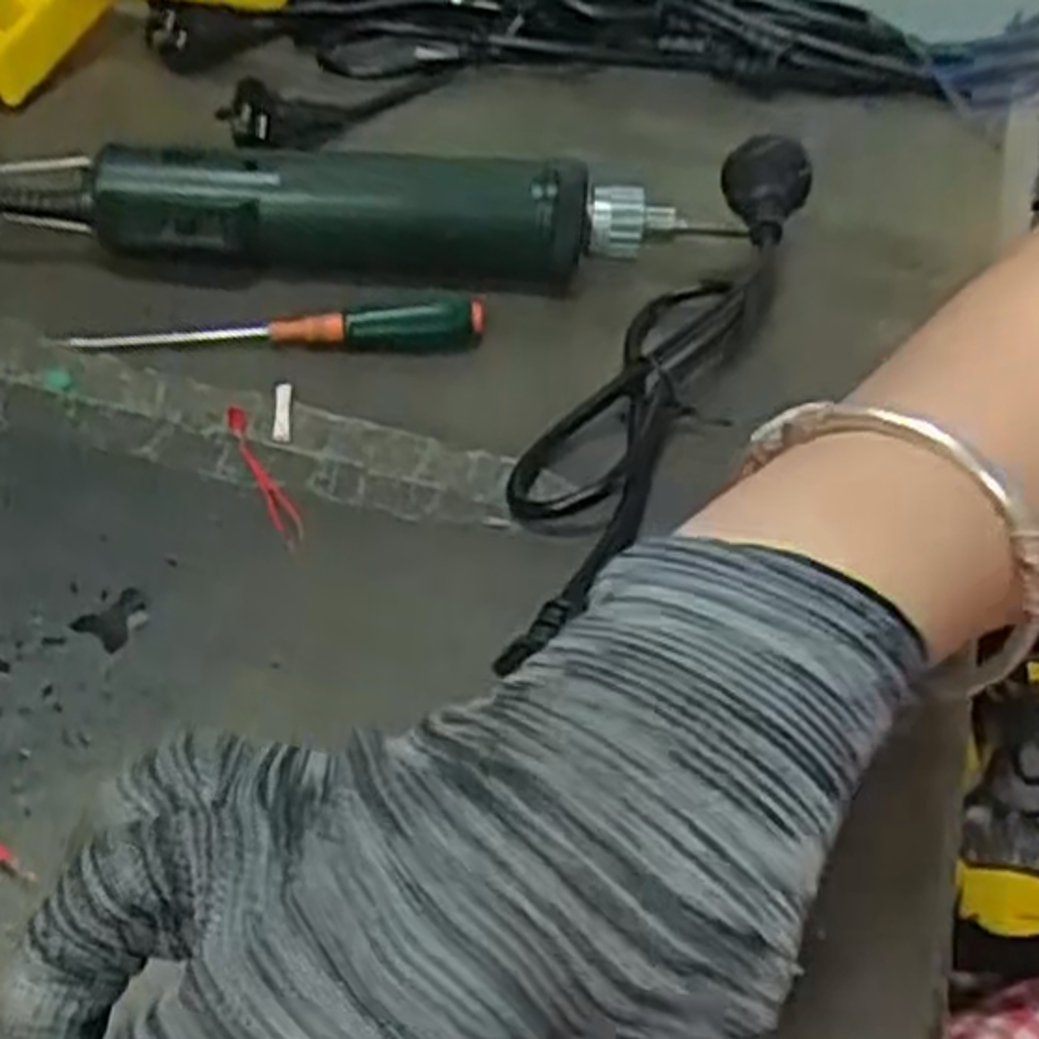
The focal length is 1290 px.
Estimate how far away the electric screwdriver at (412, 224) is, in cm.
48.7
